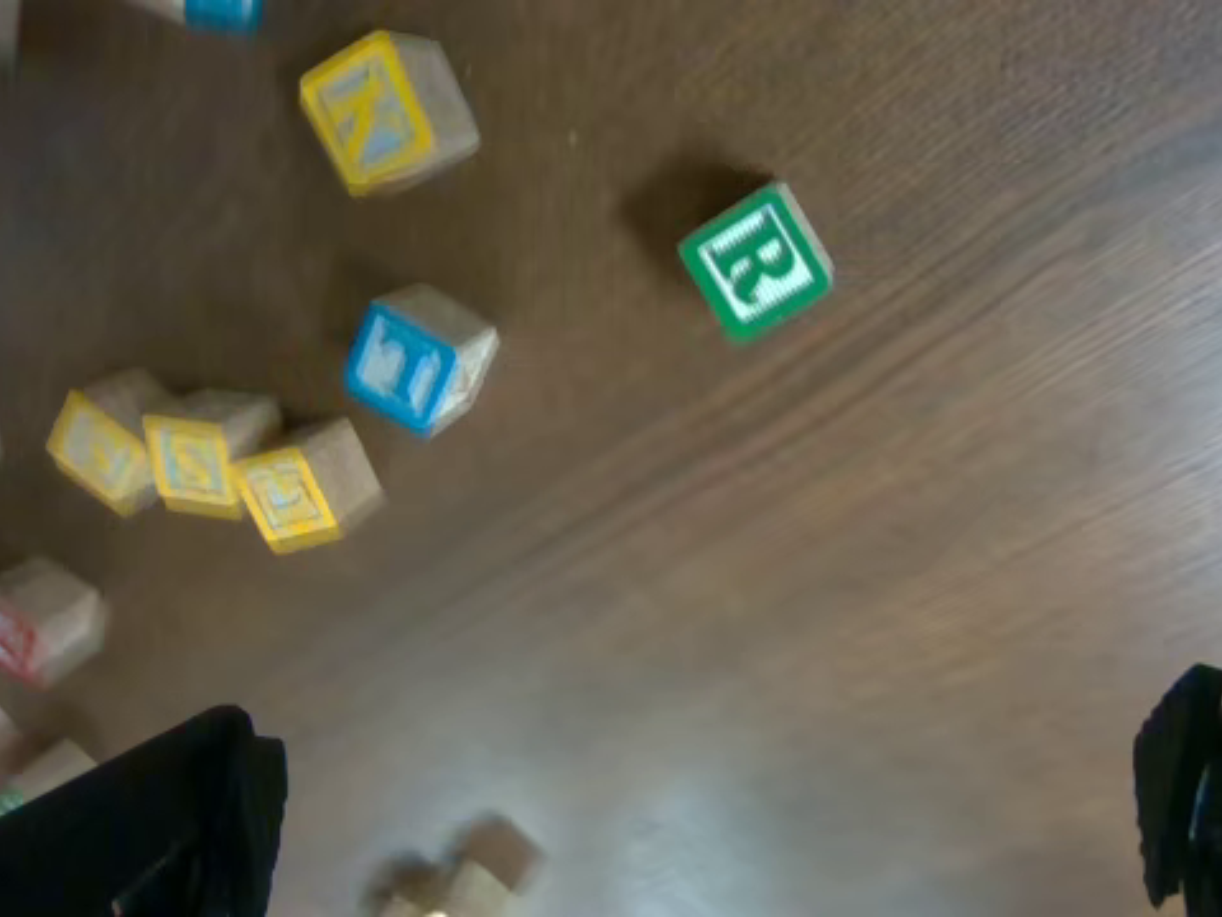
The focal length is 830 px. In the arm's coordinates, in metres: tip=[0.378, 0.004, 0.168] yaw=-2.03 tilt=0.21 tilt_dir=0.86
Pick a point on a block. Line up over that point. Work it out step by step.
Block: pixel (383, 100)
Going straight down, the gripper lands at: (785, 362)
Gap right in the picture ≈ -0.108 m
Gap up in the picture ≈ 0.075 m
Picture right, in the arm's axes = (cos(yaw), sin(yaw)) = (cos(-2.03), sin(-2.03)) = (-0.443, -0.896)
Picture up, in the arm's axes = (-sin(yaw), cos(yaw)) = (0.896, -0.443)
Move = gap right * picture right + gap up * picture up = -0.108 * (-0.443, -0.896) + 0.075 * (0.896, -0.443) = (0.115, 0.064) m
Target = tip + move = (0.378, 0.004) + (0.115, 0.064) = (0.493, 0.068) m
Length of the move = sqrt(0.115^2 + 0.064^2) = 0.132 m
Already lined up (within 0.02 m)? 0.132 >= 0.02, so no
